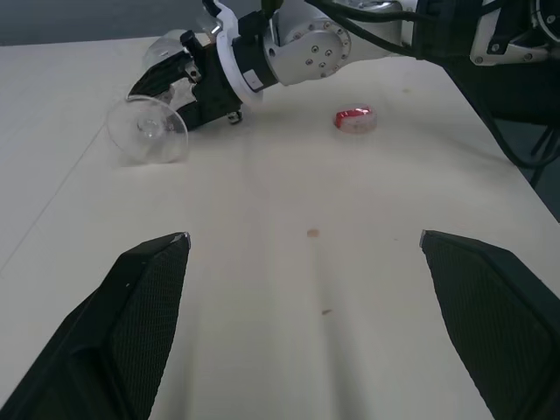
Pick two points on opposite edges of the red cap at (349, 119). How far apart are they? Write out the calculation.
Real size ≈ 4.0 cm
Edge pixels: (333, 119), (376, 119)
Size in pixels = 376 - 333 = 43 px
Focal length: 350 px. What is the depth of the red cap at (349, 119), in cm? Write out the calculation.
Distance from the camera = focal length · real size / size in pixels = 350 · 4.0 / 43 = 32.6 cm
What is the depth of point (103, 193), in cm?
29.0
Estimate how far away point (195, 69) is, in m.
0.287
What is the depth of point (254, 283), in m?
0.215
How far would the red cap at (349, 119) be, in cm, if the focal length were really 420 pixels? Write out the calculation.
Distance from the camera = focal length · real size / size in pixels = 420 · 4.0 / 43 = 39.1 cm
